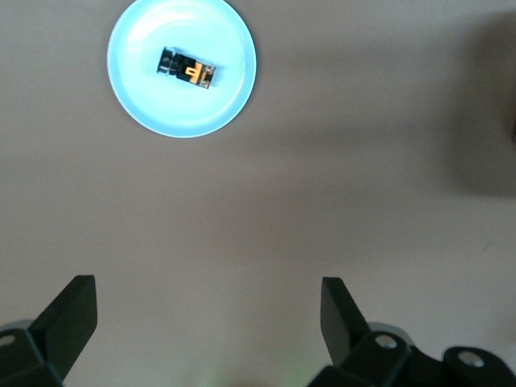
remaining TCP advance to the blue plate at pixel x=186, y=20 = 33 cm
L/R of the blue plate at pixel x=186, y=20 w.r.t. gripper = left
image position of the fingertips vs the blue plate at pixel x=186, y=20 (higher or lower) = lower
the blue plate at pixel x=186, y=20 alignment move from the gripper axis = left by 5 cm, up by 20 cm
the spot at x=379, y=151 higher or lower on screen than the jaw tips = higher
